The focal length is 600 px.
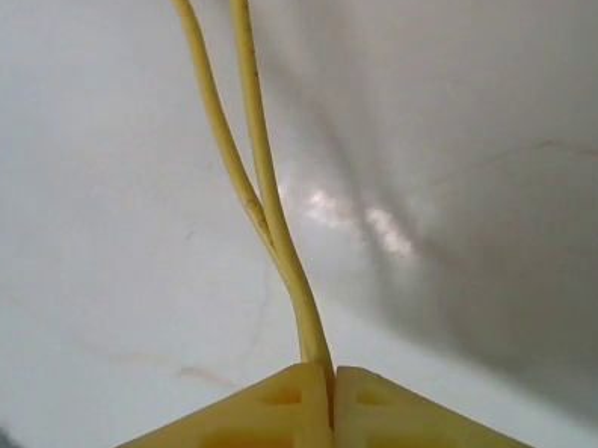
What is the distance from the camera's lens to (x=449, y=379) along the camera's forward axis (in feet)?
0.366

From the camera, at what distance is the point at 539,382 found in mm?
103

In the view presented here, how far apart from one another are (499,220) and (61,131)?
0.346ft

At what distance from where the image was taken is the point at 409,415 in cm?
7.6

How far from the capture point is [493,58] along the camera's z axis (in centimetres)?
9.1

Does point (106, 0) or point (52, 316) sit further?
point (52, 316)

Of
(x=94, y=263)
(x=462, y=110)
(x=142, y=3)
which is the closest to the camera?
(x=462, y=110)

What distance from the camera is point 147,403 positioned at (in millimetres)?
158

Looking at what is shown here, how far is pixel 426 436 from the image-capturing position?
0.073 meters

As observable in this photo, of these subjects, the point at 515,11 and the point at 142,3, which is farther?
the point at 142,3

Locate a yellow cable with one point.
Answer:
(290,269)

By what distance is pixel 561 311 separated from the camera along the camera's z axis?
3.83 inches

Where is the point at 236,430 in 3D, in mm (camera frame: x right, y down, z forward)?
(-8, 25, 74)

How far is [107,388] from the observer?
0.165 m

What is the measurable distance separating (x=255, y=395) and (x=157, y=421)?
0.285ft

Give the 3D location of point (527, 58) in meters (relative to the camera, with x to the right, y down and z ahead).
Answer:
(0.035, -0.026, 0.088)

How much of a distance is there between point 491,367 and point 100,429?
11.6 cm

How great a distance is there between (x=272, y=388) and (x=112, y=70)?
0.273 feet
